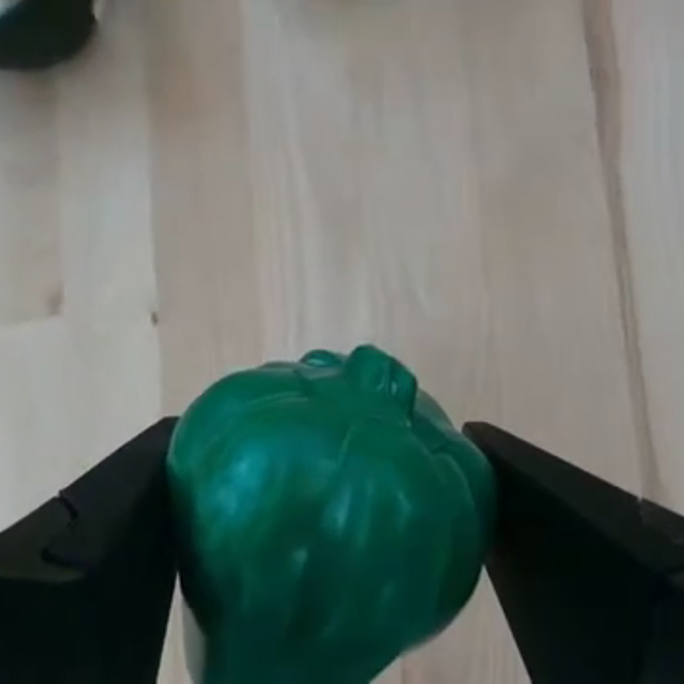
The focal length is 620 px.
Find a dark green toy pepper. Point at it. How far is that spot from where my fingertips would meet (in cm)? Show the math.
Where the fingertips would meet: at (339, 455), depth ≈ 11.0 cm
Dark green toy pepper: at (335, 494), depth ≈ 7.0 cm
Forward = object depth - fingertip depth = 7.0 - 11.0 = -4.0 cm
Right of the fingertips ≈ -0.4 cm
Down from the fingertips ≈ -0.2 cm
Straight-line distance = √(forward² + right² + down²) = √((-4.0)² + (-0.4)² + (-0.2)²) = 4.0 cm
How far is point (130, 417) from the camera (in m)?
0.264
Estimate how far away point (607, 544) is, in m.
0.066
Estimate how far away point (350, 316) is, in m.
0.248
